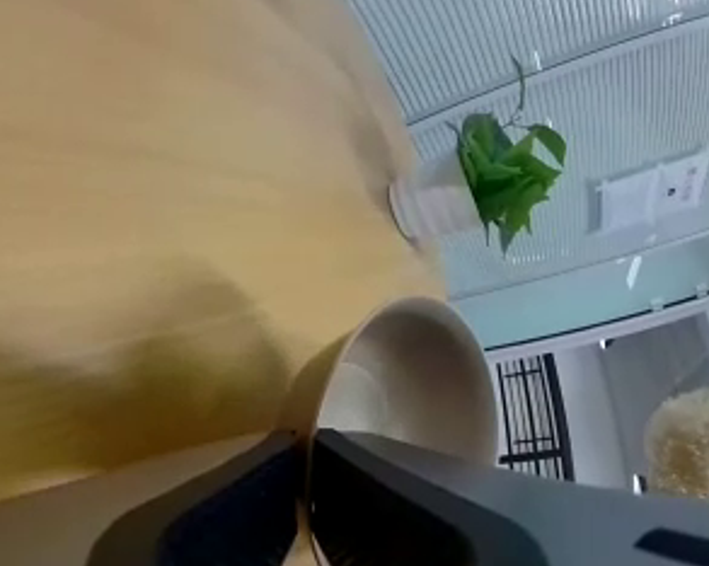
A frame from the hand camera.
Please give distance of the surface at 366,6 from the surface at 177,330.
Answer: 886 mm.
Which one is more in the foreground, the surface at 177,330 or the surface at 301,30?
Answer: The surface at 177,330.
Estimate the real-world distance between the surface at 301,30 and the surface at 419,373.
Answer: 381 mm.
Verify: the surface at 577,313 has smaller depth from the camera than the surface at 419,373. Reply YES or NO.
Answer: NO.
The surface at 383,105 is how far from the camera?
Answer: 598 mm.
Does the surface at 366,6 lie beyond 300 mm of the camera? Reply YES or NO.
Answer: YES.
